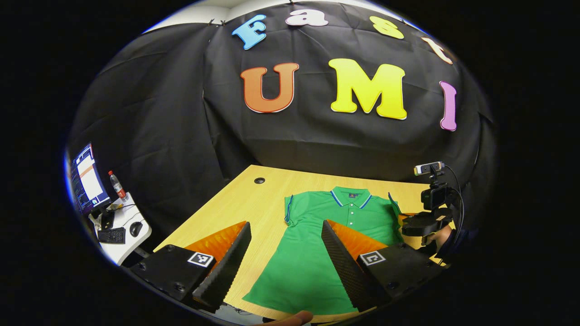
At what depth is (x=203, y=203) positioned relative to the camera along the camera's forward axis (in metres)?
0.799

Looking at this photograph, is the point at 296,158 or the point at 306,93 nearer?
the point at 306,93

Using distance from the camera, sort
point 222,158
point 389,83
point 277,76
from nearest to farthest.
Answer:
point 389,83, point 277,76, point 222,158

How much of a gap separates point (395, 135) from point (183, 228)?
93.2 centimetres

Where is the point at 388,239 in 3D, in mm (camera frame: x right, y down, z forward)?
(298, 252, 304)

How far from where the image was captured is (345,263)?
7.5 centimetres

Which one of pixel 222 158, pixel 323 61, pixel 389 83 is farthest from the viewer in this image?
pixel 222 158

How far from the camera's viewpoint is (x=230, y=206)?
503 millimetres

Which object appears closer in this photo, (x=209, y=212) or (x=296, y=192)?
(x=209, y=212)

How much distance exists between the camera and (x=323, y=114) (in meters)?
0.568

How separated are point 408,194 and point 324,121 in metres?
0.553

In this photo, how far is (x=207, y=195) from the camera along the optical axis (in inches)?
32.12

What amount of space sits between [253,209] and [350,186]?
42.9 centimetres

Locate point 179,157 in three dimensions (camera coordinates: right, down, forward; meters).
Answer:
(-0.584, -0.049, 0.615)

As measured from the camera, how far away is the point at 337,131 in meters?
0.584

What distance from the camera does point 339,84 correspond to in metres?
0.485

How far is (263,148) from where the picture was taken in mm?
744

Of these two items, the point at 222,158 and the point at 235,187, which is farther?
the point at 222,158

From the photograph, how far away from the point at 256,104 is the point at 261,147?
255mm

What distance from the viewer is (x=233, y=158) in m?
0.836

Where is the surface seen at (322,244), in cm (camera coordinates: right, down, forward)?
(9.4, 24.7, 33.8)

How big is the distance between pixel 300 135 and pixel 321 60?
420 millimetres

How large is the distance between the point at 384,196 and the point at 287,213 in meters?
0.417
